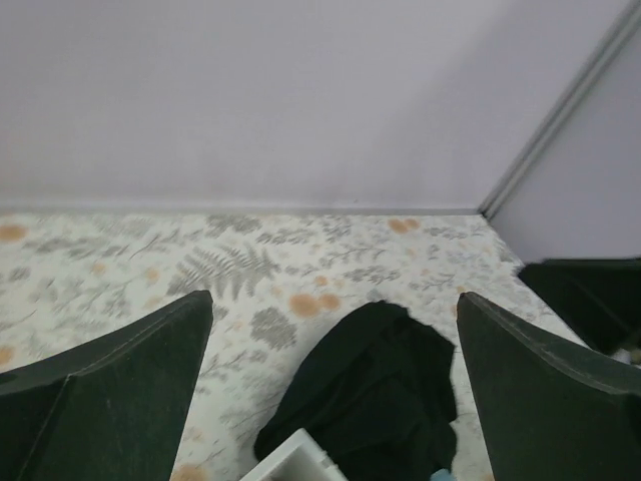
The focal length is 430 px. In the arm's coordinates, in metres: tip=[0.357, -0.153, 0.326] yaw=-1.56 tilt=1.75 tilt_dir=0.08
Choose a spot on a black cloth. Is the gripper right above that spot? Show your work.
Black cloth: at (377, 391)
Where the gripper would land: below the image
Error right in the image ~ 0.123 m
Error up in the image ~ 0.128 m
Image right, in the arm's axes = (cos(yaw), sin(yaw)) = (cos(-1.56), sin(-1.56)) = (0.011, -1.000)
Image up, in the arm's axes = (-sin(yaw), cos(yaw)) = (1.000, 0.011)
Move = error right * image right + error up * image up = 0.123 * (0.011, -1.000) + 0.128 * (1.000, 0.011) = (0.129, -0.122) m
Target = tip + move = (0.357, -0.153) + (0.129, -0.122) = (0.486, -0.275) m
Length of the move = sqrt(0.129**2 + (-0.122)**2) = 0.178 m
Lined up (within 0.02 m)? 0.178 >= 0.02, so no
